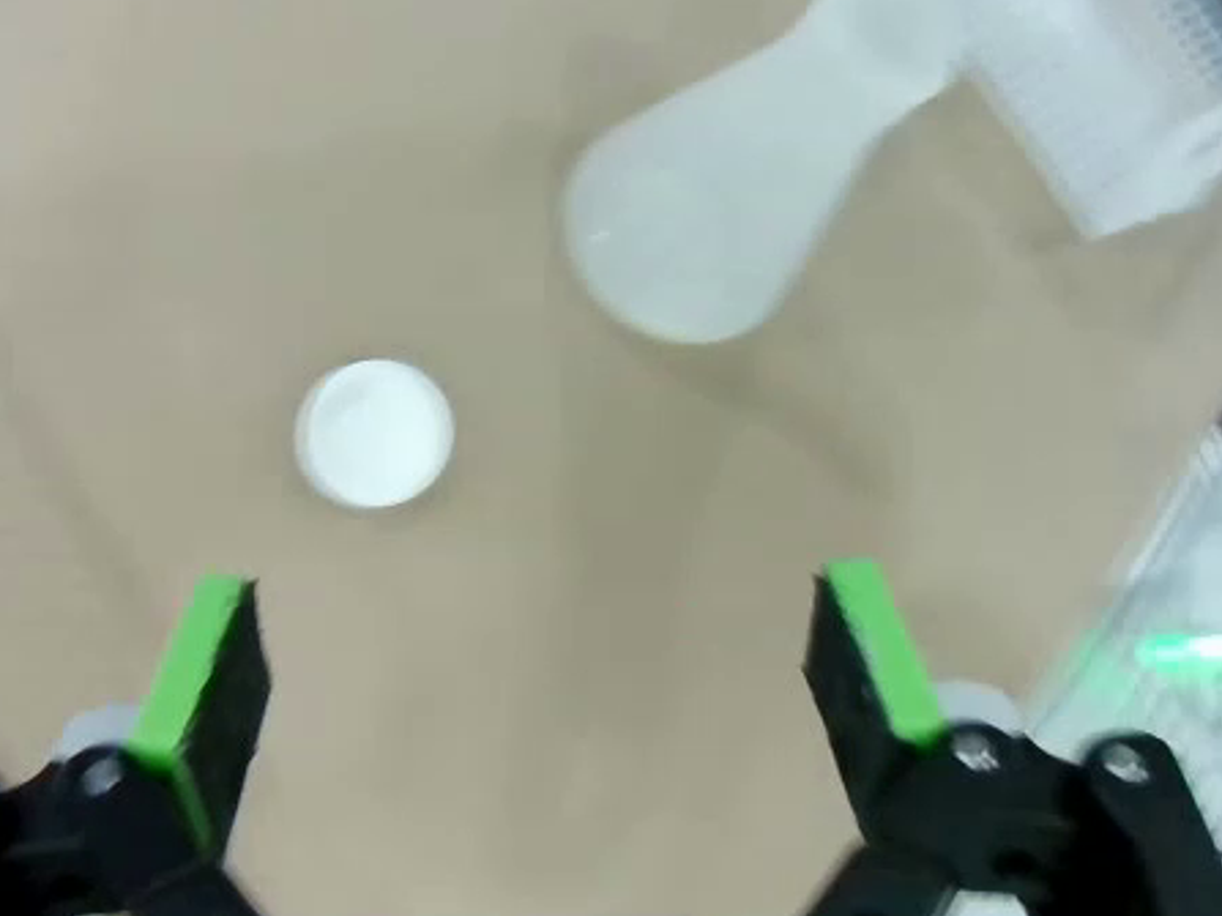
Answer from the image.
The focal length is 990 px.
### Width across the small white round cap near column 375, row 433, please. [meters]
About 0.06m

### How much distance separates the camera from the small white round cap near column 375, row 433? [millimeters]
About 356mm

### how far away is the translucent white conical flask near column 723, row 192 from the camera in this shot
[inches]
About 15in

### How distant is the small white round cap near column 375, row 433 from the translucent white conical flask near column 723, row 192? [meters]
About 0.16m

